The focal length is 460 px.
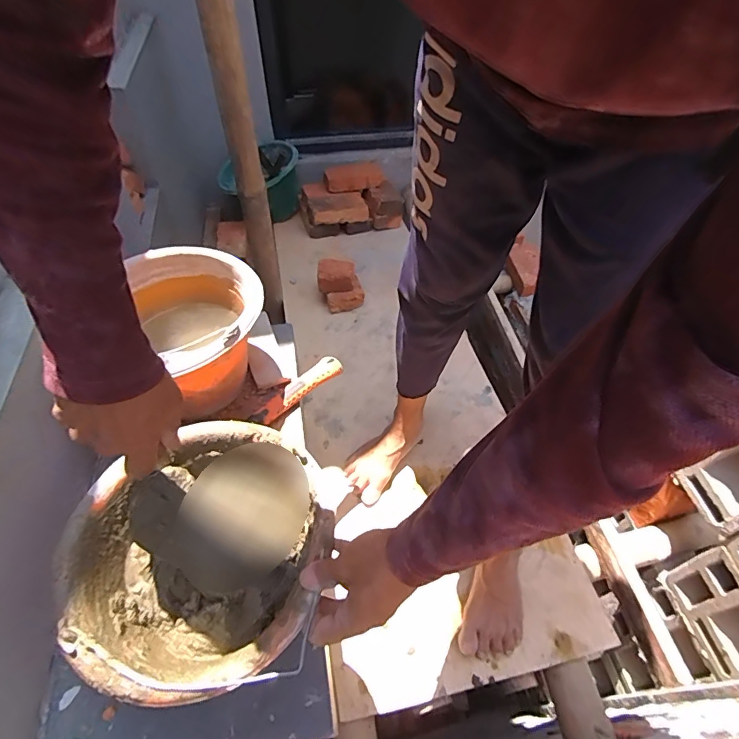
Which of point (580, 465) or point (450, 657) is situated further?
point (450, 657)

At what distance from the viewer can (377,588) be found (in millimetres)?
356

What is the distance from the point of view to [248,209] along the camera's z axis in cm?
106.1

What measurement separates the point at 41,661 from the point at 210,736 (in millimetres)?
196

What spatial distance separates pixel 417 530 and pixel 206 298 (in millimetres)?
535

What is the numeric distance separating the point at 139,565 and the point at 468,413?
74.7 centimetres

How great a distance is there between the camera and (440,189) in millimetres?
553

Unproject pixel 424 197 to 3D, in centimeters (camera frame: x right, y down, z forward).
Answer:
(7.1, -22.1, 58.9)

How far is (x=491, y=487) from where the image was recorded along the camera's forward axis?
11.31 inches

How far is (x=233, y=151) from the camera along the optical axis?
971mm

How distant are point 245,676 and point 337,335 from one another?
0.926 m

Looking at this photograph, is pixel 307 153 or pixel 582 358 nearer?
pixel 582 358

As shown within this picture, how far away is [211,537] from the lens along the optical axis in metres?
0.505

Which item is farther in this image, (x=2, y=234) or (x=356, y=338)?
(x=356, y=338)

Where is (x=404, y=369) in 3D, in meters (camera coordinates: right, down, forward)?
(0.066, 0.001, 0.852)

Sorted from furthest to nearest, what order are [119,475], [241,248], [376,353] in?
[241,248]
[376,353]
[119,475]

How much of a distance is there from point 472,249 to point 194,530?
1.557 feet

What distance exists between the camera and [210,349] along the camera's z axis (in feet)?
1.853

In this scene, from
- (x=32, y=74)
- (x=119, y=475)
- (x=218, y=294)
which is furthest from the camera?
(x=218, y=294)

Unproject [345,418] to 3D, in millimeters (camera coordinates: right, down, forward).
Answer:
(-55, 111, 1038)

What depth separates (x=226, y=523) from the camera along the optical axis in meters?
0.513

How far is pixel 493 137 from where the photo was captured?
1.598ft

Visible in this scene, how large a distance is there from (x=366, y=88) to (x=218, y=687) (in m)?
2.557
